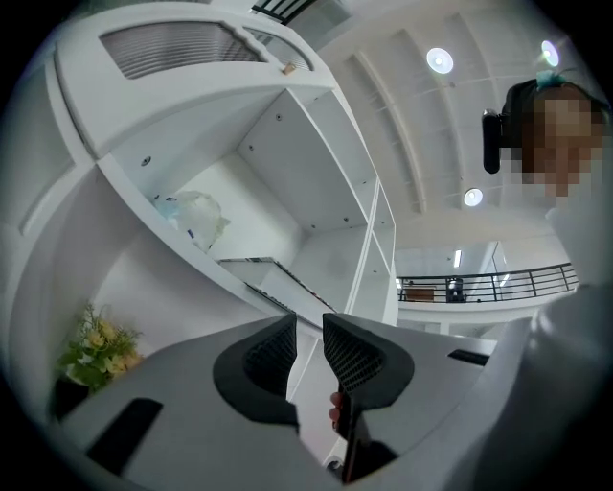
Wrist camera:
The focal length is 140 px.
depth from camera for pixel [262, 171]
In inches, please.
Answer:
Around 15.2 inches.
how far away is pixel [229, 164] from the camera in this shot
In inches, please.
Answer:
Around 13.7 inches.
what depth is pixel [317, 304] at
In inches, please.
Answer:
Around 7.9 inches.
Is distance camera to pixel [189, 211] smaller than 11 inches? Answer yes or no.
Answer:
Yes.
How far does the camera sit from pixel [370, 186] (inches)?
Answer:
Around 20.5 inches.
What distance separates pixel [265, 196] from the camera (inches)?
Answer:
Around 16.9 inches.
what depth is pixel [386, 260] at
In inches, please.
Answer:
Around 23.4 inches.
